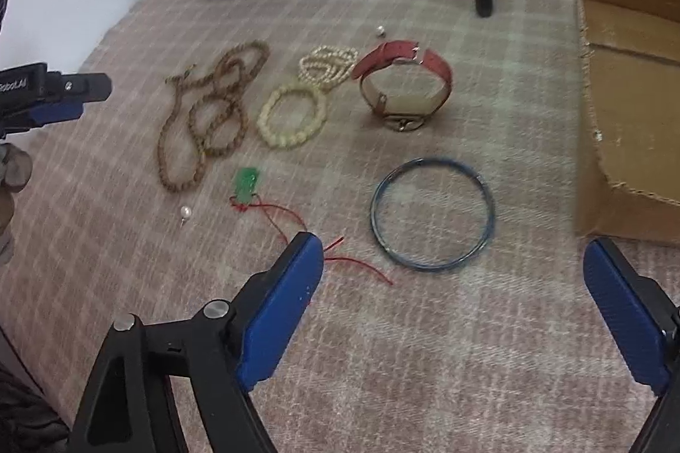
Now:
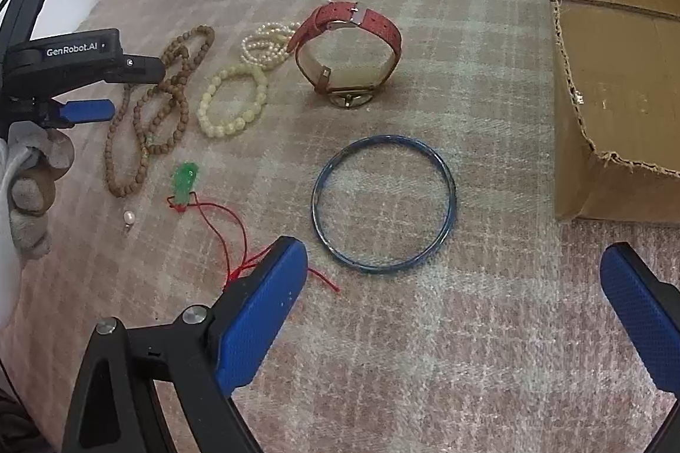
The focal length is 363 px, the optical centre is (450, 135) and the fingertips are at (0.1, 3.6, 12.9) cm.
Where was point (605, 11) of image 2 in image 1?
[624, 58]
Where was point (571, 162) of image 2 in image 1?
[589, 188]
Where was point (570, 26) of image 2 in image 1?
[594, 72]
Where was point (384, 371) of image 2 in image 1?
[428, 352]
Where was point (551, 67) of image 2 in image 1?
[576, 107]
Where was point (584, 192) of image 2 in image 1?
[597, 212]
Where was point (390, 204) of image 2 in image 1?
[439, 216]
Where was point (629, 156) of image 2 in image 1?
[635, 186]
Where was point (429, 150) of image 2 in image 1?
[473, 173]
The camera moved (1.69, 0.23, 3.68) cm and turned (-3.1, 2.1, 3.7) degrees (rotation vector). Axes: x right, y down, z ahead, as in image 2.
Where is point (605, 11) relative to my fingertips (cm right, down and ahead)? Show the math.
Match in image 1: (624, 58)
Lens distortion: too large to triangulate
Depth ≈ 23.1 cm
Right of the camera ≈ 11.1 cm
Down from the camera ≈ -8.8 cm
From the fingertips = (right, down, depth) - fingertips = (11.1, -8.8, 23.1) - (0.1, 3.6, 12.9) = (11.0, -12.4, 10.2) cm
Between the fingers? no
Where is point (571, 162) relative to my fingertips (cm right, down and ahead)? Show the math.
Match in image 1: (589, 188)
Lens distortion: small
Without the rotation = (589, 188) rotated by (3.1, -2.1, -3.7) degrees = (576, 159)
Parallax in x = 576 - 571 = 5 px, too small to triangulate
Depth ≈ 12.2 cm
Right of the camera ≈ 4.3 cm
Down from the camera ≈ 1.0 cm
From the fingertips = (right, down, depth) - fingertips = (4.3, 1.0, 12.2) - (0.1, 3.6, 12.9) = (4.2, -2.6, -0.7) cm
Between the fingers? no
